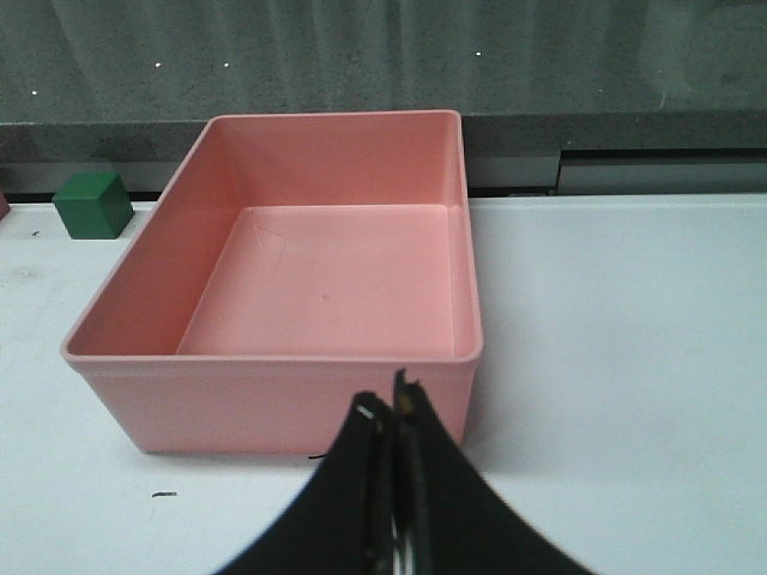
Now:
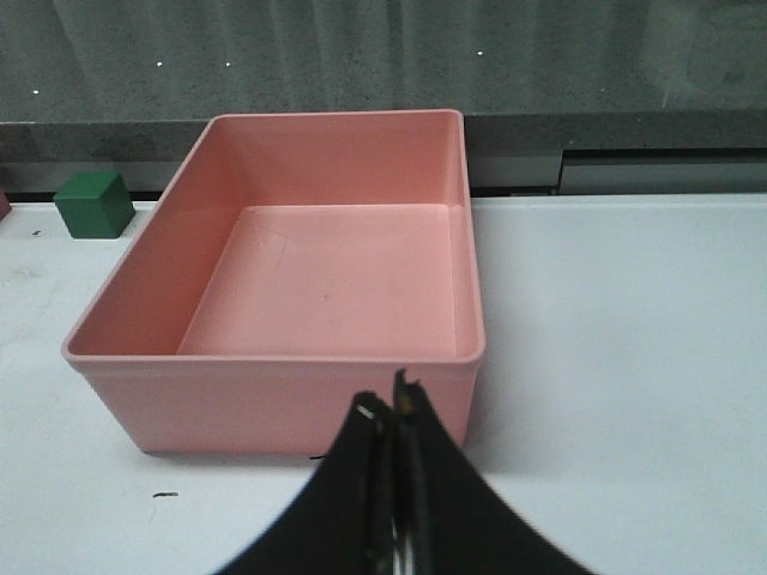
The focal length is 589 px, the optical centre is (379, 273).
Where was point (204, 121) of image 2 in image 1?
[202, 122]
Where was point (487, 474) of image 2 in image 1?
[486, 474]
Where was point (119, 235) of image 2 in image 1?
[118, 235]
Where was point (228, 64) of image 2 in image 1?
[226, 64]
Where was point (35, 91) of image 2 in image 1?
[34, 92]
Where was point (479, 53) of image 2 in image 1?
[478, 54]
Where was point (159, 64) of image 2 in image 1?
[158, 64]
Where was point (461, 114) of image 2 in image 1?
[460, 114]
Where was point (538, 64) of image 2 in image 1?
[536, 64]
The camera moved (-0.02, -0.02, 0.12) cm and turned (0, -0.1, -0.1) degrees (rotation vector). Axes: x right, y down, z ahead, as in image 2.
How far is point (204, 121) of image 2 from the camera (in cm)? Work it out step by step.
In image 1: (202, 122)
Lens distortion: small
With the camera's turn undone = (202, 122) rotated by (0, 0.1, 0.1) degrees = (203, 122)
Parallax in x = 203 - 204 = -1 px, too small to triangulate
Estimated depth ≈ 58.7 cm
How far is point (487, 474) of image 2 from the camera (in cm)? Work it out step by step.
In image 1: (486, 474)
Lens distortion: small
With the camera's turn undone = (486, 474) rotated by (0, 0.1, 0.1) degrees = (487, 474)
Parallax in x = 487 - 487 = 0 px, too small to triangulate
Estimated depth ≈ 37.5 cm
